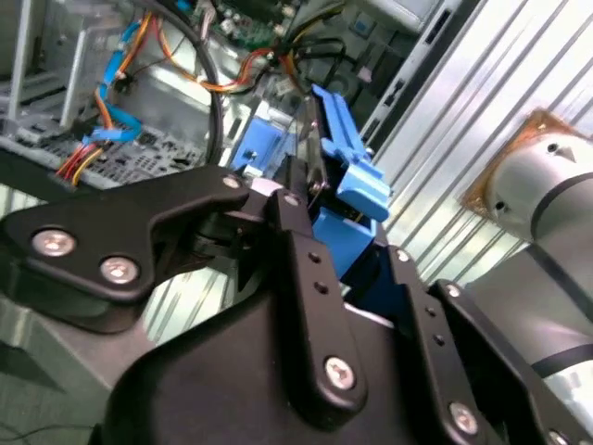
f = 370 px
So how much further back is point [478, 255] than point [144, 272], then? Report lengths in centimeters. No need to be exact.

Roughly 51 centimetres farther from the camera.

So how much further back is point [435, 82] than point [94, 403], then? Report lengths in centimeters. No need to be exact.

Roughly 39 centimetres farther from the camera.

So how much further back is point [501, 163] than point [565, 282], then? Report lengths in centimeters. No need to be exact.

Roughly 9 centimetres farther from the camera.

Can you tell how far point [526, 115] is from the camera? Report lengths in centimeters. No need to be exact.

The camera is 47 centimetres from point [526, 115].

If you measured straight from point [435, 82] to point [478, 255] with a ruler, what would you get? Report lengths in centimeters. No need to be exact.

I get 29 centimetres.

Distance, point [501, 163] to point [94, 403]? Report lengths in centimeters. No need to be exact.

About 54 centimetres.

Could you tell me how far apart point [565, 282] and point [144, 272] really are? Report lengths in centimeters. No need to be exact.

I get 47 centimetres.

